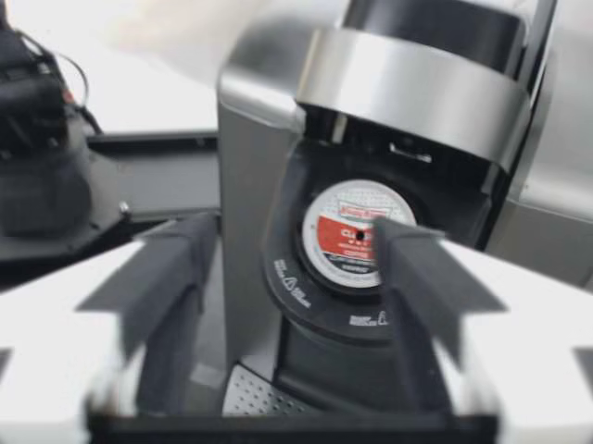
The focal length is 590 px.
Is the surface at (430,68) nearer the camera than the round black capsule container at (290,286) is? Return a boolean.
true
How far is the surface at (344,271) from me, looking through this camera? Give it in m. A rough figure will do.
approximately 0.26 meters
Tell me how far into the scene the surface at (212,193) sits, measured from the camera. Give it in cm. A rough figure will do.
approximately 71 centimeters
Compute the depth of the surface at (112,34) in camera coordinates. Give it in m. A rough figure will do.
approximately 0.90 meters
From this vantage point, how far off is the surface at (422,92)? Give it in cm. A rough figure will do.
approximately 22 centimeters
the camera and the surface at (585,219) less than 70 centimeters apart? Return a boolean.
true
